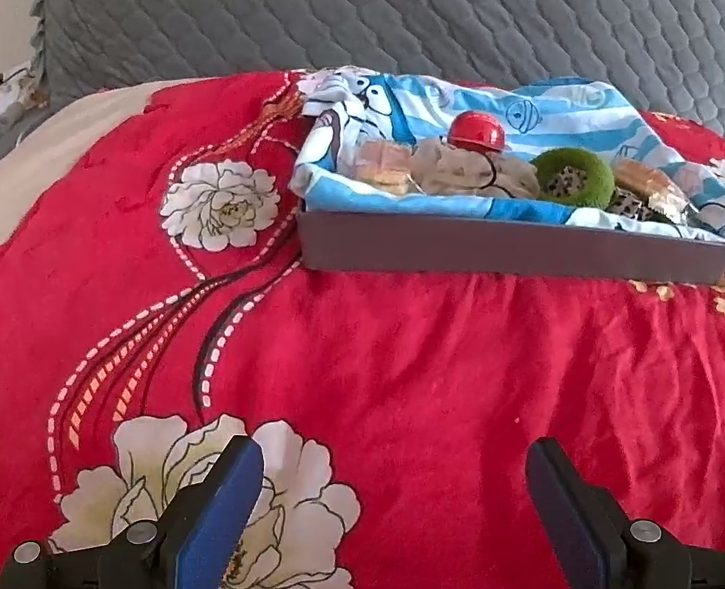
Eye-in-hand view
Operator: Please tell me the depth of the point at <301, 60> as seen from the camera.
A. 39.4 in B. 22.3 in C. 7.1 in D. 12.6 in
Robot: B
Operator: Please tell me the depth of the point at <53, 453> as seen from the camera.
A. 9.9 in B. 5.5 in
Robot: B
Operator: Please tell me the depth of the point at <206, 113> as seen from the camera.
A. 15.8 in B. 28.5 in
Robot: A
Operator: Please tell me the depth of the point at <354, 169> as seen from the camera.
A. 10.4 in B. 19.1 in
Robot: A
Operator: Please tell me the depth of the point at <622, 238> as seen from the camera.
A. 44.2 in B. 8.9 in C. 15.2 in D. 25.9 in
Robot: B
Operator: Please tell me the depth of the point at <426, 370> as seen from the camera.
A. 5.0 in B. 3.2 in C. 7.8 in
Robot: C
